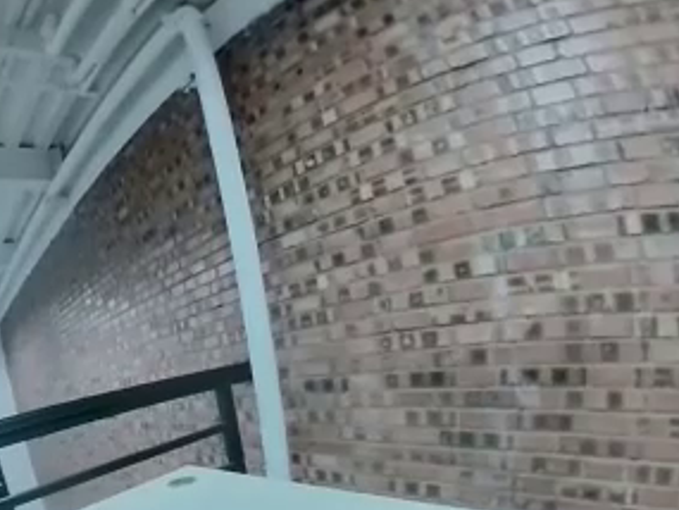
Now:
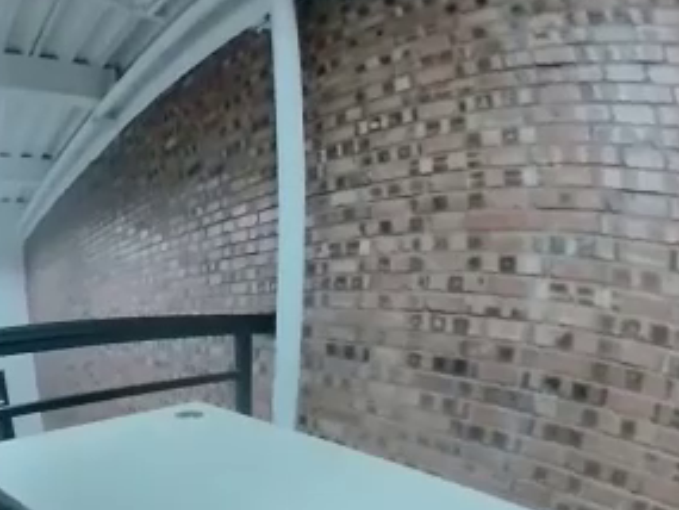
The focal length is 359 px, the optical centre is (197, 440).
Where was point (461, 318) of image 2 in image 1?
[428, 331]
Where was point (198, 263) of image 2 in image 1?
[168, 323]
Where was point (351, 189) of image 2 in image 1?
[299, 229]
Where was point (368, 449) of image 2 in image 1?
[361, 479]
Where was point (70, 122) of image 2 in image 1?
[25, 205]
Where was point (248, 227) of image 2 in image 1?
[209, 282]
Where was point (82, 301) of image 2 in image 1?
[63, 376]
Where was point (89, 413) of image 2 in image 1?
[87, 484]
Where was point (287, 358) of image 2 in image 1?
[268, 403]
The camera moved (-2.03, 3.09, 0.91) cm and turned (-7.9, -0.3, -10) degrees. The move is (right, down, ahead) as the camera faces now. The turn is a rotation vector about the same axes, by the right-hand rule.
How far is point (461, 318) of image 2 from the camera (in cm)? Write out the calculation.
In image 1: (428, 331)
Lens distortion: too large to triangulate
Depth by eye ≈ 88.5 cm
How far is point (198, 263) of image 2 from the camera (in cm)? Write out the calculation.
In image 1: (168, 323)
Lens distortion: too large to triangulate
Depth by eye ≈ 178.6 cm
